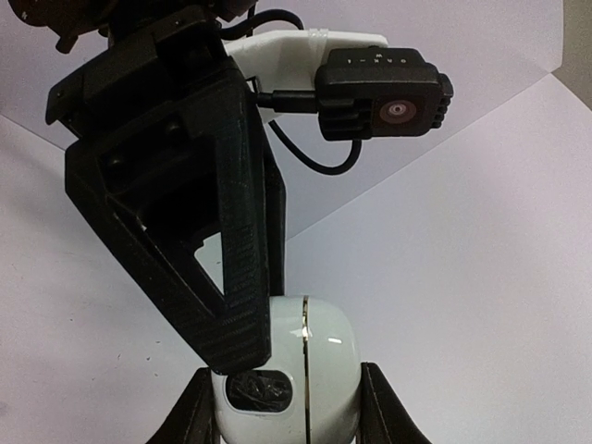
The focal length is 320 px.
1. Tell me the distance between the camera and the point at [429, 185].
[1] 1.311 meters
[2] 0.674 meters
2
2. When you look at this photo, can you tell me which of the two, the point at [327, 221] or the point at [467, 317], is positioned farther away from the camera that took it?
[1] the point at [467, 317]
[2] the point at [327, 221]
2
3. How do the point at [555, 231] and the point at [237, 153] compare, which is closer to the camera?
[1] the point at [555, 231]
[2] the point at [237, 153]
2
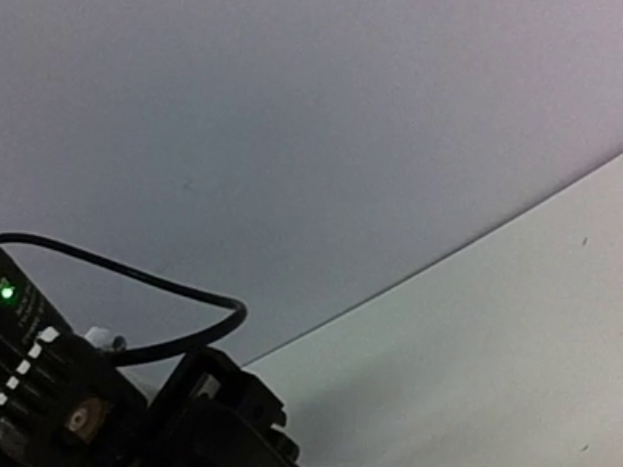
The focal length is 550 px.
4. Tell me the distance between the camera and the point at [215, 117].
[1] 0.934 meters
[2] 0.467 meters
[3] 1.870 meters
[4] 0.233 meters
2
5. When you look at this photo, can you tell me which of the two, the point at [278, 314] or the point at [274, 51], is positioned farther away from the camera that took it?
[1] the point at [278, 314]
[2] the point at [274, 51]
1
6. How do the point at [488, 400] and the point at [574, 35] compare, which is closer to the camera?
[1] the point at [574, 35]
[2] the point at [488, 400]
2
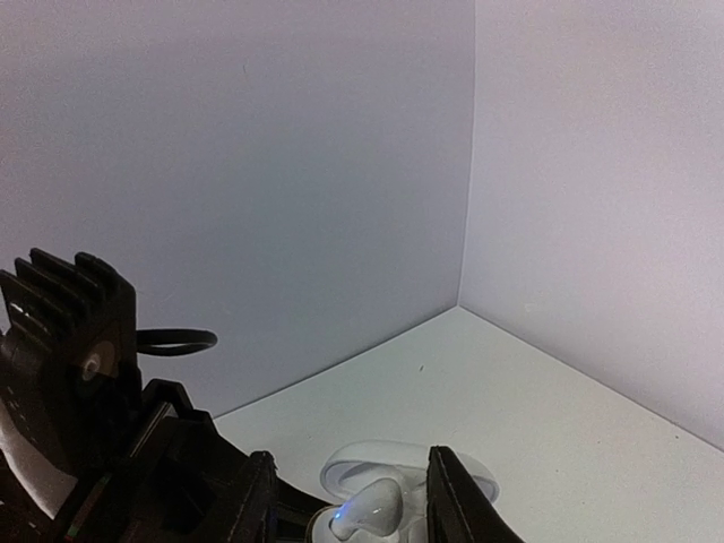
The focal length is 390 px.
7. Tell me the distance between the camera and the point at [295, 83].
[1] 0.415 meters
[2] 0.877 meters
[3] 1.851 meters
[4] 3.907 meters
1
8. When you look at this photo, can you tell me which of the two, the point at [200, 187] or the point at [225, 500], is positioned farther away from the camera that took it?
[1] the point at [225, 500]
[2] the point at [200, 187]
2
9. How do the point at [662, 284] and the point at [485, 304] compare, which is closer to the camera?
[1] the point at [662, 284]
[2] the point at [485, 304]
1
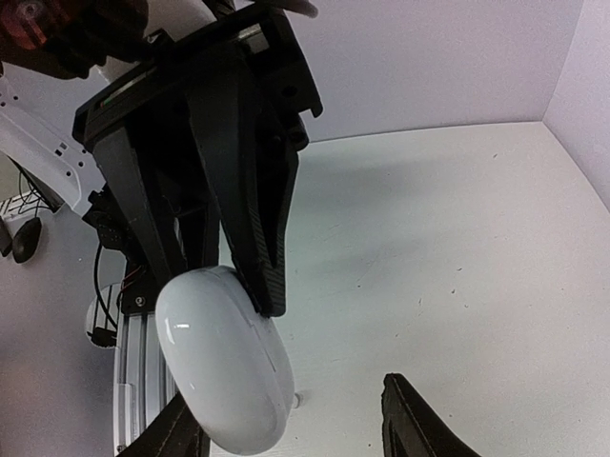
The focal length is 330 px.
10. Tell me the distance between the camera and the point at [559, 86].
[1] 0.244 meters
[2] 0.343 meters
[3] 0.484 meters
3
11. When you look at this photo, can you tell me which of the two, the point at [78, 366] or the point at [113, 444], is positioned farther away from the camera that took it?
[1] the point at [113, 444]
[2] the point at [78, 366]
2
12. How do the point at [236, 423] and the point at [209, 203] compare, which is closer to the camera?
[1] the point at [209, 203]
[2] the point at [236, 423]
2
